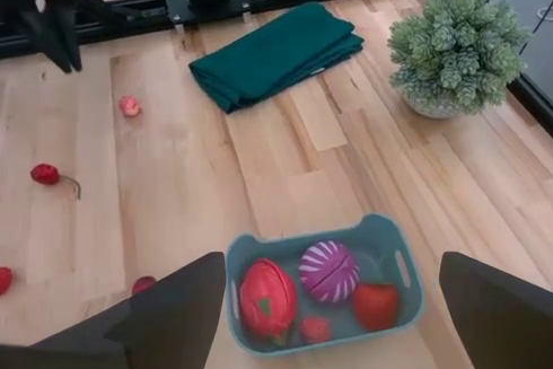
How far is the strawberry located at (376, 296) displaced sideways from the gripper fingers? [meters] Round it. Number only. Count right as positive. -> +0.05
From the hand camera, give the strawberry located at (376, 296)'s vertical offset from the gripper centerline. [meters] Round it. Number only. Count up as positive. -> -0.13
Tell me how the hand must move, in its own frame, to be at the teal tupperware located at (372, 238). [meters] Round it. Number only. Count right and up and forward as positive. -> (+0.05, -0.10, +0.22)
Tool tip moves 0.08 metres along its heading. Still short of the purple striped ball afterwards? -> yes
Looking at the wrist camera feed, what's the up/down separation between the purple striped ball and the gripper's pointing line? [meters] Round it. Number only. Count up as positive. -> -0.11
